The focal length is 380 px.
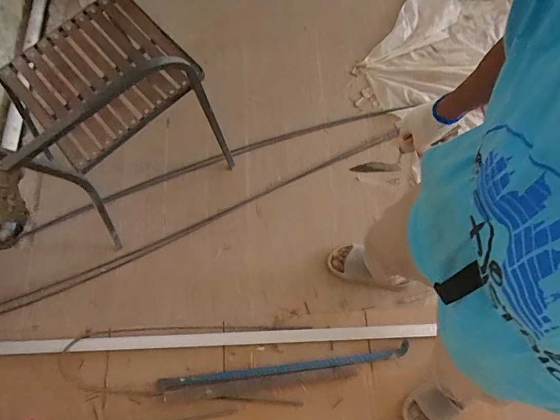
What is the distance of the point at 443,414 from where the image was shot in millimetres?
1077

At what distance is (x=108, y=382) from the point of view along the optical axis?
3.679 ft

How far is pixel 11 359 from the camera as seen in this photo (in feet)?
3.88

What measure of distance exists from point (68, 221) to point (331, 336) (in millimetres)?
944

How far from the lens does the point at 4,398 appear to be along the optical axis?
115.0 cm

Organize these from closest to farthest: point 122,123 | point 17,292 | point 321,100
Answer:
point 122,123 < point 17,292 < point 321,100

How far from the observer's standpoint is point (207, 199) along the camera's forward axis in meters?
1.37

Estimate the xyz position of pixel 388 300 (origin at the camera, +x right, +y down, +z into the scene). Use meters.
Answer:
(0.334, 0.280, 1.190)

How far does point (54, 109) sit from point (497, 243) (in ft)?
3.42

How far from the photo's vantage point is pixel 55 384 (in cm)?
114.5

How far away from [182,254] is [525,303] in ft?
3.72

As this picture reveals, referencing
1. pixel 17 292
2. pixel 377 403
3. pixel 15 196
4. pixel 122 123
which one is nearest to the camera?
pixel 122 123

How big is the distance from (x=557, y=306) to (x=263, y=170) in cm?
118.3

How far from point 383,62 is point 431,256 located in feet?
3.74

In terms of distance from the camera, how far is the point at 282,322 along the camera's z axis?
3.846ft

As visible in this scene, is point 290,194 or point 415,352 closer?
point 415,352

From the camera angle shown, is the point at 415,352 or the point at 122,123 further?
the point at 415,352

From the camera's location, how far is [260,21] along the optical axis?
1467 mm

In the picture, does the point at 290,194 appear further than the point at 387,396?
Yes

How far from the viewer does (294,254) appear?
54.09 inches

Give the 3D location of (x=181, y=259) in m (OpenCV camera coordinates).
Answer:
(-0.331, 0.164, 1.290)

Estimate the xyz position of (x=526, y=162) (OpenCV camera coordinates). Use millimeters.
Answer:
(160, -31, 250)

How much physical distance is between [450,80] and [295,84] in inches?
23.99
